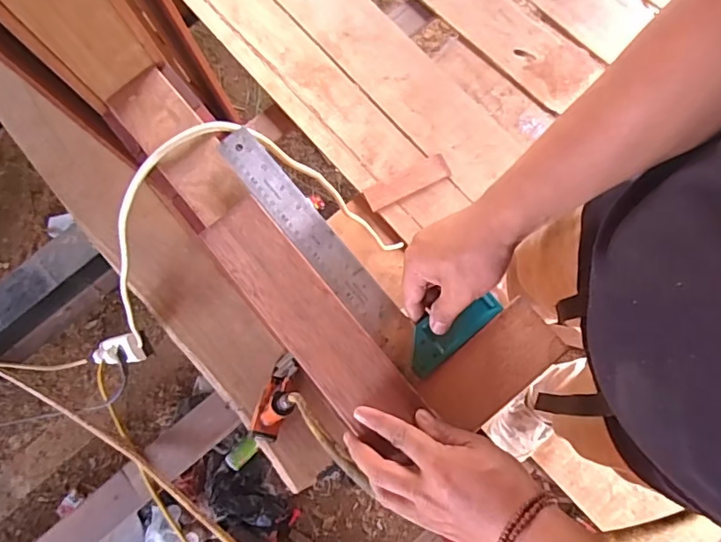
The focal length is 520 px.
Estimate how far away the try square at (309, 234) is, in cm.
49.8
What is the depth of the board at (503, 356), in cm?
47.3
